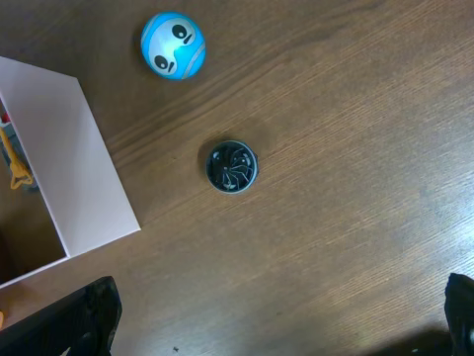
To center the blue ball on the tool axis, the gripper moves 9 centimeters to the left and 6 centimeters up.
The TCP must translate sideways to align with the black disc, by 4 centimeters to the left.
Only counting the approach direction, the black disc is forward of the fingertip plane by 22 centimeters.
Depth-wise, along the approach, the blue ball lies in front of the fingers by 23 centimeters.
